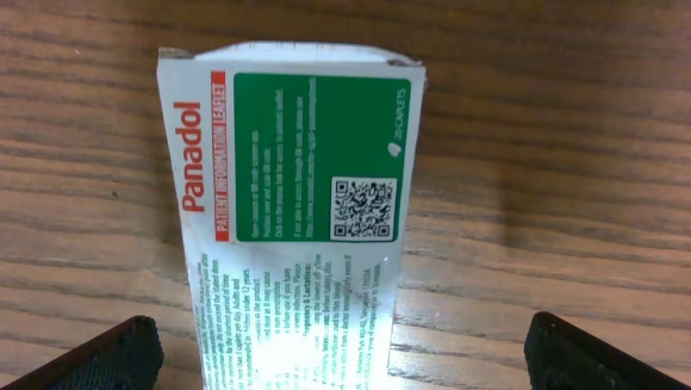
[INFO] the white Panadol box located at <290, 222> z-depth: 0.080 metres
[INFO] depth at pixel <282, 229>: 0.080 metres
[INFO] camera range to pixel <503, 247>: 0.116 metres
